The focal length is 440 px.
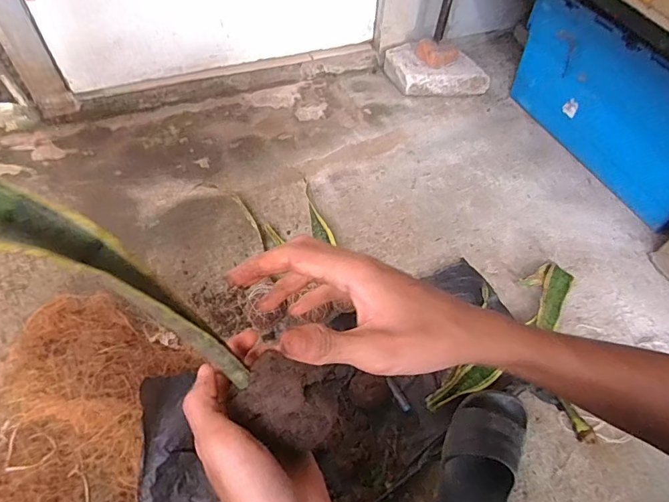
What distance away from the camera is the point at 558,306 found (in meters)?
0.84

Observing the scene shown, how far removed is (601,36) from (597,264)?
18.66 inches

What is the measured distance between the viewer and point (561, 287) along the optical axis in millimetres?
856

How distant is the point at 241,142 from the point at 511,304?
0.72 metres

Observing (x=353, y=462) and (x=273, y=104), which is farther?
(x=273, y=104)

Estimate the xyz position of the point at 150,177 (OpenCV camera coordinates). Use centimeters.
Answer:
(-41.7, -17.1, 102.4)

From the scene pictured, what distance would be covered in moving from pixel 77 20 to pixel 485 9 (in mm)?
1125

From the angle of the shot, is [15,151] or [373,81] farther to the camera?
[373,81]

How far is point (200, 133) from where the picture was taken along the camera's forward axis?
1.11 metres

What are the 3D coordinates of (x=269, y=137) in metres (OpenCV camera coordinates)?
(-0.161, -0.288, 1.113)

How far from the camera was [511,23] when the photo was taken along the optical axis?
139.6 cm

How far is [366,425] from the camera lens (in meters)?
0.71

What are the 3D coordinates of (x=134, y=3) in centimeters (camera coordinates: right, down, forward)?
(-43.9, -55.1, 98.1)

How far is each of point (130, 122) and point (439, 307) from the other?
1.10 metres

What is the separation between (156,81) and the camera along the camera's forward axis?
1.15 metres

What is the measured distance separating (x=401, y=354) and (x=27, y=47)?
1129 mm

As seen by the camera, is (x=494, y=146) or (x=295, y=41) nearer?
(x=494, y=146)

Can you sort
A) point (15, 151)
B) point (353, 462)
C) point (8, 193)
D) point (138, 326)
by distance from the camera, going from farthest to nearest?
point (15, 151), point (138, 326), point (353, 462), point (8, 193)

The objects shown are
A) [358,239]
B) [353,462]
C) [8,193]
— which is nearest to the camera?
[8,193]

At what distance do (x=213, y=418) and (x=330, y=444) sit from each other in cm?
48.6

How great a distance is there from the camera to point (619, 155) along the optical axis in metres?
1.01

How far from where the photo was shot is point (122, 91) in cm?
113.2

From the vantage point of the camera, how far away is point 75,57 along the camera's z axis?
3.373 feet
